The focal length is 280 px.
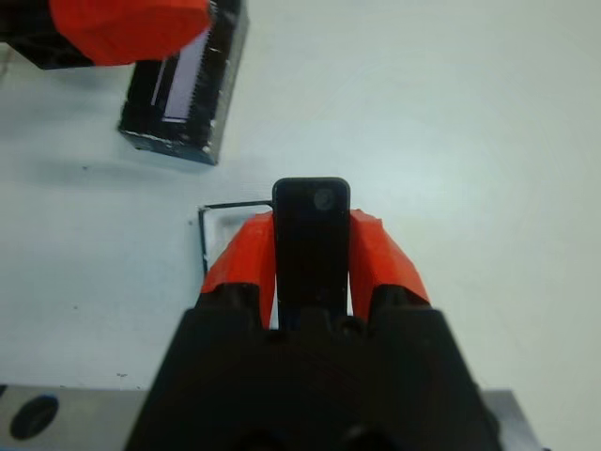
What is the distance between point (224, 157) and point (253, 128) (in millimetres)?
30

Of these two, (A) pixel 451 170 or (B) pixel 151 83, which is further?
(A) pixel 451 170

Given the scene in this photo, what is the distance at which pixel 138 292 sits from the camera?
0.18 m

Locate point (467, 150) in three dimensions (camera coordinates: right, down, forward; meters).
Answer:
(0.127, -0.075, 0.226)

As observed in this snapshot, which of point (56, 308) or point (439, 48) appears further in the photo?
point (439, 48)

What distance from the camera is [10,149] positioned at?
180 mm

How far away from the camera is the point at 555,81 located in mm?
246

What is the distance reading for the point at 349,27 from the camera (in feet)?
0.73

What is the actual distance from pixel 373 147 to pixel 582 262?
0.20 metres

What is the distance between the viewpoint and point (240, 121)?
0.667 ft

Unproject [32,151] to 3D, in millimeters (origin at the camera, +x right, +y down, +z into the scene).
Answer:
(-185, -61, 182)

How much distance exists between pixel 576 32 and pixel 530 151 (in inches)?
5.83

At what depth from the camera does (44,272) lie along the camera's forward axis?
0.580ft

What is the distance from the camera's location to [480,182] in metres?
0.23

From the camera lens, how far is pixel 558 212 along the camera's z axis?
233mm

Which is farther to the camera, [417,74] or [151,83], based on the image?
[417,74]

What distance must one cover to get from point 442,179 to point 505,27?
16.1 centimetres

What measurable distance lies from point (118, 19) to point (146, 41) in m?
0.01

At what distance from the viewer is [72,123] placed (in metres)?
0.19

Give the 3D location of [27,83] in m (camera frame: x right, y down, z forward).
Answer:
(-0.195, -0.111, 0.186)

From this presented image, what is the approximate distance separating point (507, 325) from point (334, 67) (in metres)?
0.24
